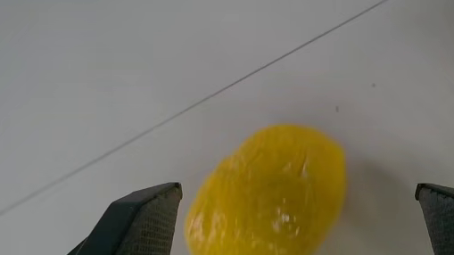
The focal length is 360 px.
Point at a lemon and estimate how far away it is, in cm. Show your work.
Pixel: (268, 209)
Edges: (213, 171), (314, 251)
Apparent size = √((314 - 213)² + (251 - 171)²) = 129 px
Physical size ≈ 4.7 cm
Distance = focal length · physical size / apparent size = 360 · 4.7 / 129 = 13.1 cm
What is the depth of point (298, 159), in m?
0.13
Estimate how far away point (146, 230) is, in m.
0.08
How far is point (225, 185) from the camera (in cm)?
12.7
